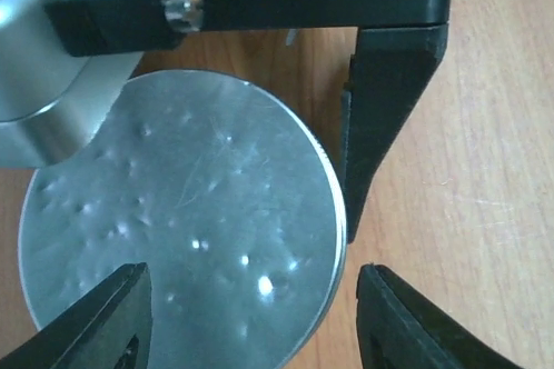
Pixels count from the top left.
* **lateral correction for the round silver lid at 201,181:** left
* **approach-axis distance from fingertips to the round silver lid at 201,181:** 25 millimeters
